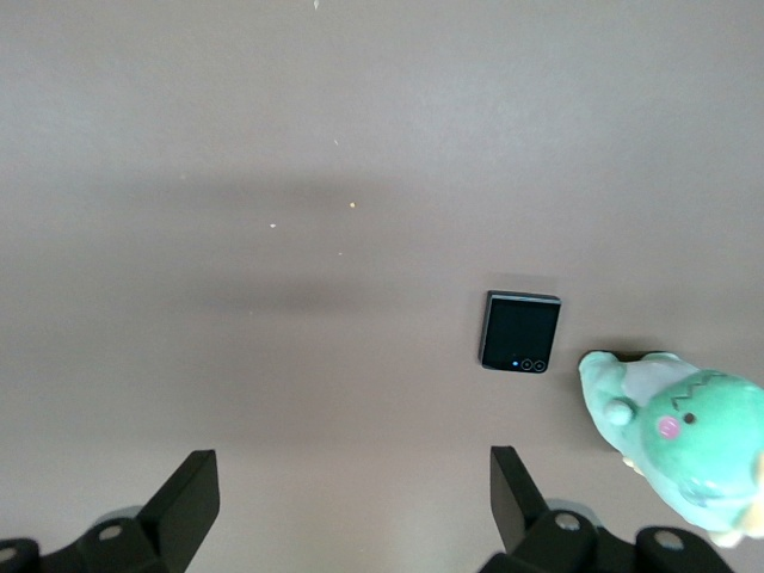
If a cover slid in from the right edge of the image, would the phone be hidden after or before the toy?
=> after
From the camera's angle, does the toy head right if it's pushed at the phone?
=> no
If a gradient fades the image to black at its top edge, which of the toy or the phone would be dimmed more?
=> the phone
